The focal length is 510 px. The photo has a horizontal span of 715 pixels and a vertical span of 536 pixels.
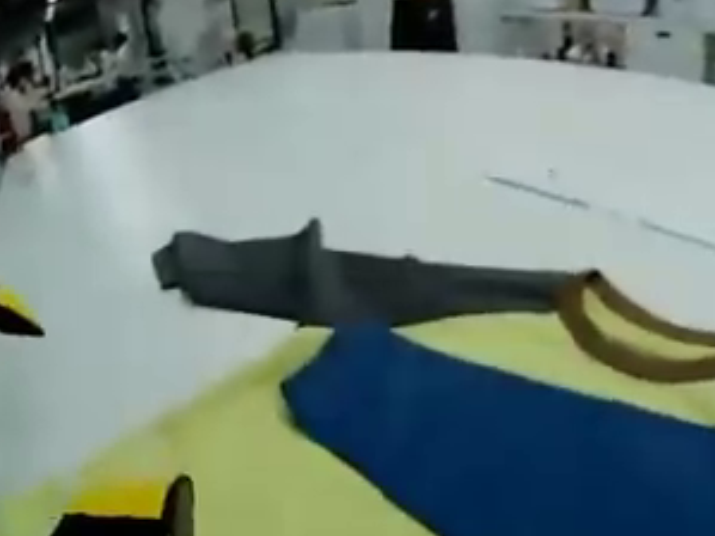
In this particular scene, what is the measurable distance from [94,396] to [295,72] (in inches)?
48.77

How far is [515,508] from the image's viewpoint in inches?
7.78

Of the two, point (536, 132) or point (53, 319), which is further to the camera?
point (536, 132)

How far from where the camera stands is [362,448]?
0.25 meters

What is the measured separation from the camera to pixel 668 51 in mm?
1781

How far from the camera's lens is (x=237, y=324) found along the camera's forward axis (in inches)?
14.60

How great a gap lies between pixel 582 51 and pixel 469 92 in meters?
2.09

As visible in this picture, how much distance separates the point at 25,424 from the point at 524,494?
13.55 inches

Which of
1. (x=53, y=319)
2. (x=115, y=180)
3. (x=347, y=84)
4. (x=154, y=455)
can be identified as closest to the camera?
(x=154, y=455)

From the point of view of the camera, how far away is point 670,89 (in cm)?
73.3

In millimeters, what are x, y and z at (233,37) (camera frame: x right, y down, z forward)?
(-1538, -2642, 5373)

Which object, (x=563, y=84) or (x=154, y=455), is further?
(x=563, y=84)

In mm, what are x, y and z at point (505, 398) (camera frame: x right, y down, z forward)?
(77, 70, 254)

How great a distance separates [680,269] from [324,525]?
0.30 metres

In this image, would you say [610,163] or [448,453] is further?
[610,163]

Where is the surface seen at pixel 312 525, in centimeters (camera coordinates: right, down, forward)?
(-2.5, 12.1, 21.8)

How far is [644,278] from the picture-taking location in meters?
0.32

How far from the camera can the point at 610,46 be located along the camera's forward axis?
225.2 centimetres

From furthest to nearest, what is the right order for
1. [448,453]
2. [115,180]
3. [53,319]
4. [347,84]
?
[347,84] > [115,180] > [53,319] > [448,453]

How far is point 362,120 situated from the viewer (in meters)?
0.79

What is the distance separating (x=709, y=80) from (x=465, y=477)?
2246mm

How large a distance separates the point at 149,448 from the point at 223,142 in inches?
25.79

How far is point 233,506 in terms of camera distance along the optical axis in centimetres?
23.4
